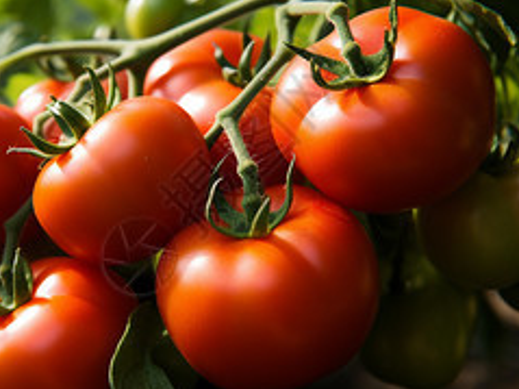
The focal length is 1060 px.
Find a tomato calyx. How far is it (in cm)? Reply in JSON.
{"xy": [350, 55], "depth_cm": 33.6}
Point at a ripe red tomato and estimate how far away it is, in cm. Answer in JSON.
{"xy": [270, 296], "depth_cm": 32.4}
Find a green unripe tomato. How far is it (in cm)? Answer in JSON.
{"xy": [511, 222], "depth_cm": 37.5}
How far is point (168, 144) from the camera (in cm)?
34.5
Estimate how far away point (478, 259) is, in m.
0.379
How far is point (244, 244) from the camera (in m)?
0.334
